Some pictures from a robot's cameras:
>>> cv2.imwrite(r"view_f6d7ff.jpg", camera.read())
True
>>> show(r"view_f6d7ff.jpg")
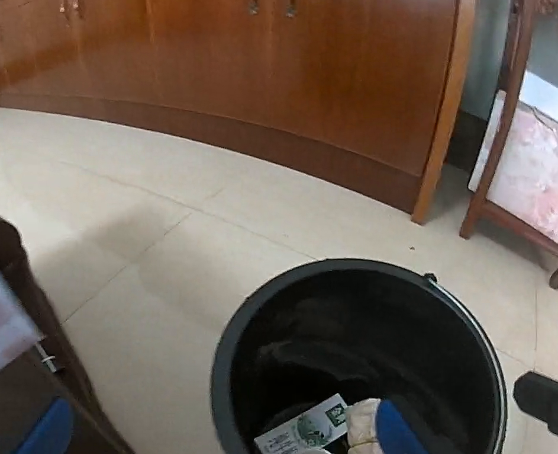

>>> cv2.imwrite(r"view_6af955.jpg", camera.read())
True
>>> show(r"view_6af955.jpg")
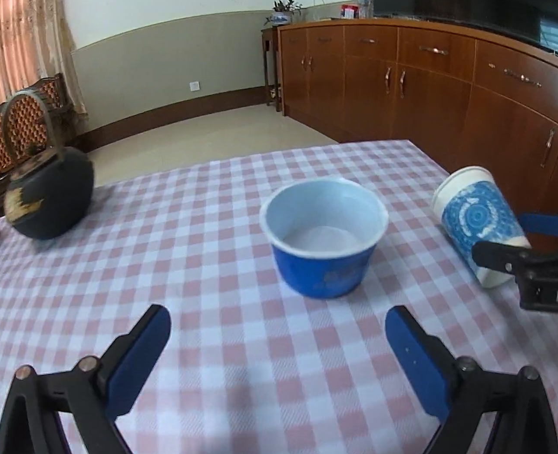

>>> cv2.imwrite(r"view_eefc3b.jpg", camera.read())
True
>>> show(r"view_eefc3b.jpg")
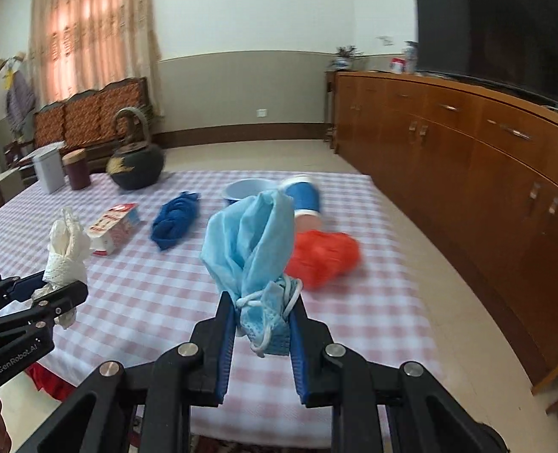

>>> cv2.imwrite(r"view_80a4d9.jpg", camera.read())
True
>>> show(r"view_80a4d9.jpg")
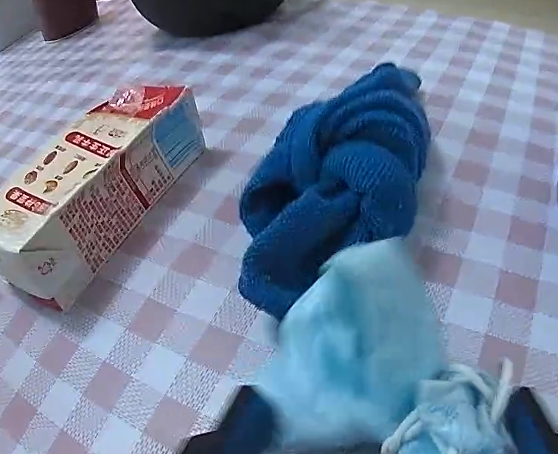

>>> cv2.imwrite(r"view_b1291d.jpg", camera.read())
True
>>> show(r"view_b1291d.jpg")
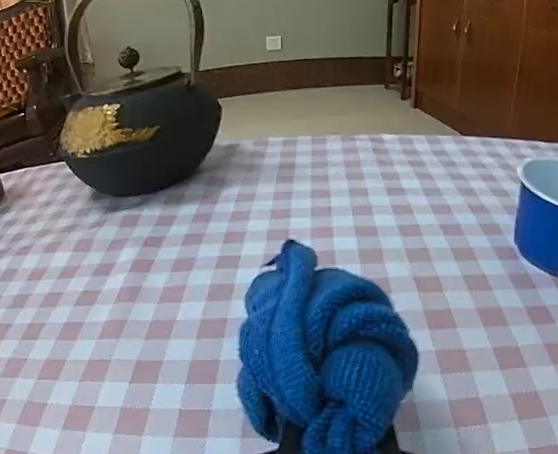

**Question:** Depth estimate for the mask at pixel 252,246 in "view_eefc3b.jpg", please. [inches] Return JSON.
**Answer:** {"answer_in": 4}

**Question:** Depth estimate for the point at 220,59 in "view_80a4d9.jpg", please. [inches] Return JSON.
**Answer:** {"answer_in": 12}

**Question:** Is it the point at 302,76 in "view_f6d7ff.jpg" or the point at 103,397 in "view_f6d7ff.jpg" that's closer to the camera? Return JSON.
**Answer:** {"answer": "point at 103,397 in \"view_f6d7ff.jpg\""}

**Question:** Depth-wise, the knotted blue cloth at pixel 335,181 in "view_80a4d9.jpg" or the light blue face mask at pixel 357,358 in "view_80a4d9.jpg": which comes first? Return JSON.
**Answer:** {"answer": "light blue face mask"}

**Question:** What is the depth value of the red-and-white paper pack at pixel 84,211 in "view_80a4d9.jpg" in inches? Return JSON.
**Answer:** {"answer_in": 6}

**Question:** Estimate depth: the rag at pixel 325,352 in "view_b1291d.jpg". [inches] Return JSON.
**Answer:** {"answer_in": 4}

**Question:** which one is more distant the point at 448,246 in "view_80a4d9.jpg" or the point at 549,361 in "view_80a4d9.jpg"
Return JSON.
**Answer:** {"answer": "point at 448,246 in \"view_80a4d9.jpg\""}

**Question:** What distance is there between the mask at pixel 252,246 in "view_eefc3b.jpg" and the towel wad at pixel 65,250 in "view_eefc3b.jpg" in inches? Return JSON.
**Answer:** {"answer_in": 7}

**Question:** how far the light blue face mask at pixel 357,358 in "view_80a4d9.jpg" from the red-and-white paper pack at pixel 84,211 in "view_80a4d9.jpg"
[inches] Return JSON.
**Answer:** {"answer_in": 5}

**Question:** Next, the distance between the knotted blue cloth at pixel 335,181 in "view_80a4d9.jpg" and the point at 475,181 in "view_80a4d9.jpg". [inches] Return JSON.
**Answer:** {"answer_in": 3}

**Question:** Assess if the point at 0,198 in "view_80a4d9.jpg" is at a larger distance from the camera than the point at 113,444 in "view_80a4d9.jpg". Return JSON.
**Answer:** {"answer": true}

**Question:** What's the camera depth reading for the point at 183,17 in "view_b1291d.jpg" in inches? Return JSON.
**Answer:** {"answer_in": 87}

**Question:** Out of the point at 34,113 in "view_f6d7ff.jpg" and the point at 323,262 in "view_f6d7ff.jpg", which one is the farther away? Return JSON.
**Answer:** {"answer": "point at 34,113 in \"view_f6d7ff.jpg\""}

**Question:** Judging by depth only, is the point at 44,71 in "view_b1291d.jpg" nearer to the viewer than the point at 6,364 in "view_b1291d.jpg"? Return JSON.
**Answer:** {"answer": false}

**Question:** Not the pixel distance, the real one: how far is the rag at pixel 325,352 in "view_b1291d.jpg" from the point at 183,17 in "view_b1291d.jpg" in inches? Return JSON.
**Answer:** {"answer_in": 99}

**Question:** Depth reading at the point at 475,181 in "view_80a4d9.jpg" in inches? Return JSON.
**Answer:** {"answer_in": 7}

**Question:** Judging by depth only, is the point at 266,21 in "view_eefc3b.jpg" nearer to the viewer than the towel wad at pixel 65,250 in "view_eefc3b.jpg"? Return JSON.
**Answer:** {"answer": false}

